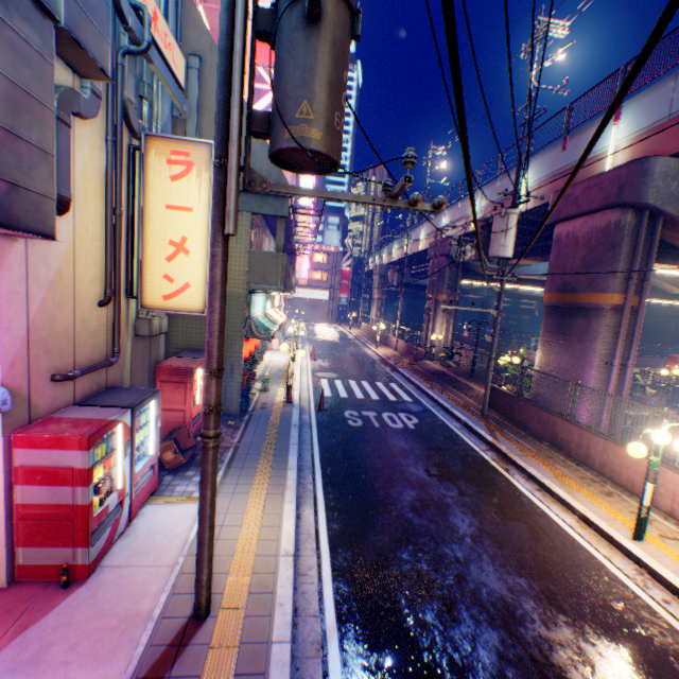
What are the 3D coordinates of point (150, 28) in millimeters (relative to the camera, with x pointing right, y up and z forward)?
(-3223, 5299, 5777)

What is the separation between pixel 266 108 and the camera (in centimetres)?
2891

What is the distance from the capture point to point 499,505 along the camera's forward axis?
305 inches

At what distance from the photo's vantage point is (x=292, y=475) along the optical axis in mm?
7824

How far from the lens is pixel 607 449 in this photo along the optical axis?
905 centimetres

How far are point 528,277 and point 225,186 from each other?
27.0 metres

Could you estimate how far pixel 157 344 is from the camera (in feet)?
28.1

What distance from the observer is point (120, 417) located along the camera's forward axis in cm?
515

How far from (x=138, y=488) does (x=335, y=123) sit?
6.50 meters

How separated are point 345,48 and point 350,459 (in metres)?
8.58

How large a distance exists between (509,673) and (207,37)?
15185 mm

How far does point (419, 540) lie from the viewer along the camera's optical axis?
250 inches

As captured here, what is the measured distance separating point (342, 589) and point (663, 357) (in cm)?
4328

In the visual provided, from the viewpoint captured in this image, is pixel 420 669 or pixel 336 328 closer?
pixel 420 669

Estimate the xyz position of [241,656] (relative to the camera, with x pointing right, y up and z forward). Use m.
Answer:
(-1.12, -3.61, 3.88)

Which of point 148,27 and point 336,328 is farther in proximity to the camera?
point 336,328

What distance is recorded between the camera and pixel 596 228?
38.8 ft

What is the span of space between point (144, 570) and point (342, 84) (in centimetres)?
677

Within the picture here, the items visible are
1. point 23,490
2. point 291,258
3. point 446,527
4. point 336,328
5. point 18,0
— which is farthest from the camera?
point 336,328

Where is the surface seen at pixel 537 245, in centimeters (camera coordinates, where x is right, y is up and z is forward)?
(1196, 567, 2052)

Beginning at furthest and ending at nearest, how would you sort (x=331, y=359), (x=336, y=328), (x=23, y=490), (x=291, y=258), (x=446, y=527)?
1. (x=336, y=328)
2. (x=291, y=258)
3. (x=331, y=359)
4. (x=446, y=527)
5. (x=23, y=490)

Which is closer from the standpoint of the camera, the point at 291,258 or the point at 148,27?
the point at 148,27

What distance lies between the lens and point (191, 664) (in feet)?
12.3
